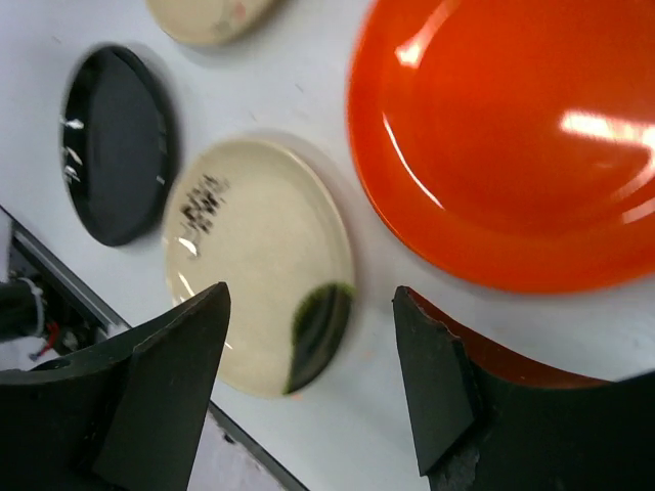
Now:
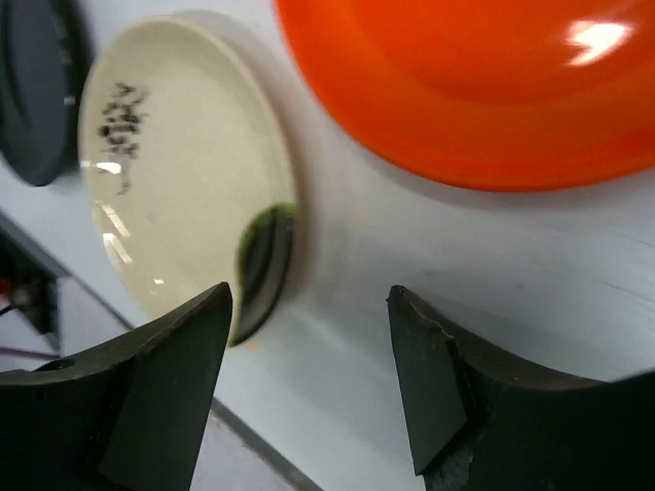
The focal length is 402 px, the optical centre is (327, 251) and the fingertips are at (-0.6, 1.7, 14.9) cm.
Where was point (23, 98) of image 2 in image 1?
[111, 171]
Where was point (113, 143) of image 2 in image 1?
[192, 219]
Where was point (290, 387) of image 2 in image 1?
[331, 435]
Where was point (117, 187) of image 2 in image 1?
[189, 253]
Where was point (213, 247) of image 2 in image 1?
[272, 311]
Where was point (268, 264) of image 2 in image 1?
[323, 331]
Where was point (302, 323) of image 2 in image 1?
[349, 382]
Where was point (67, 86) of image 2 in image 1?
[160, 169]
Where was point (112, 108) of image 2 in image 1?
[195, 193]
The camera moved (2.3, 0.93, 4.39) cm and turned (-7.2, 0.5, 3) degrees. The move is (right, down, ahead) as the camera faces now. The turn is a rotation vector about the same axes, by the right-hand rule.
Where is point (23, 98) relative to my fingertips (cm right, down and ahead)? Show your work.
Same point in image 1: (111, 171)
Lens distortion: small
With the camera's turn undone = (111, 171) rotated by (7.2, -0.5, -3) degrees = (94, 128)
Parallax in x = 94 − 23 = 71 px
Pixels from centre = 94 − 327 = -233 px
Depth = (focal length × move right − pixels from centre × move ahead) ÷ parallax = (402 × 2.3 − (-233) × 4.39) ÷ 71 = (924.6 − (-1022.87)) ÷ 71 = 1947.47 ÷ 71 = 27.4 cm
Right of the camera ≈ -21.1 cm
Down from the camera ≈ -10.5 cm
From the fingertips = (right, down, depth) − fingertips = (-21.1, -10.5, 27.4) − (-0.6, 1.7, 14.9) = (-20.5, -12.2, 12.5) cm
Would closing now pinch that exact spot? no
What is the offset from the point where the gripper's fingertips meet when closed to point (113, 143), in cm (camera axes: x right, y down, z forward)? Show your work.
Same point in image 1: (192, 219)
Lens distortion: small
With the camera's turn undone = (192, 219) rotated by (7.2, -0.5, -3) degrees = (183, 175)
Parallax in x = 183 − 113 = 70 px
Pixels from centre = 183 − 327 = -144 px
Depth = (focal length × move right − pixels from centre × move ahead) ÷ parallax = (402 × 2.3 − (-144) × 4.39) ÷ 70 = (924.6 − (-632.16)) ÷ 70 = 1556.76 ÷ 70 = 22.2 cm
Right of the camera ≈ -11.9 cm
Down from the camera ≈ -6.1 cm
From the fingertips = (right, down, depth) − fingertips = (-11.9, -6.1, 22.2) − (-0.6, 1.7, 14.9) = (-11.3, -7.8, 7.3) cm
Would closing now pinch that exact spot? no
